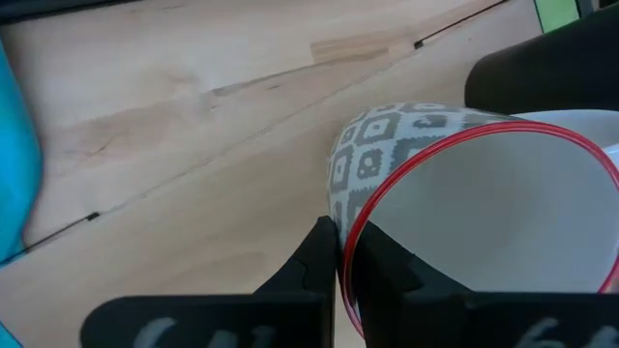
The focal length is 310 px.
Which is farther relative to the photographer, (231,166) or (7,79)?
(7,79)

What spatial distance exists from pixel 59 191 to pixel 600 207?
0.389 metres

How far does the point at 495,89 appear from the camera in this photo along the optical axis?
0.657 ft

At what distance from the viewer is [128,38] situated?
29.4 cm

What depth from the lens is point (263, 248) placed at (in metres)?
0.203

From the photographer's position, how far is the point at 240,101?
32.7cm

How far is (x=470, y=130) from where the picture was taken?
0.089 meters

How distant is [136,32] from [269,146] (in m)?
0.210

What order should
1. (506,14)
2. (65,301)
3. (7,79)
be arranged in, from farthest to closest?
(7,79) → (506,14) → (65,301)

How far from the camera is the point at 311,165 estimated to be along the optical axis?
0.203 m

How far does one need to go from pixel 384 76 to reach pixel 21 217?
0.339 m

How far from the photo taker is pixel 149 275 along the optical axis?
7.38 inches

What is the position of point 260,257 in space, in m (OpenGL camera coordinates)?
(-0.034, -0.052, -0.203)

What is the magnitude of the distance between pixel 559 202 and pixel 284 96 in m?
0.272

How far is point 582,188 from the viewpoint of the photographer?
0.108 m

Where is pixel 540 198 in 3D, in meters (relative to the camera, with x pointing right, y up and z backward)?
(0.083, -0.008, -0.113)
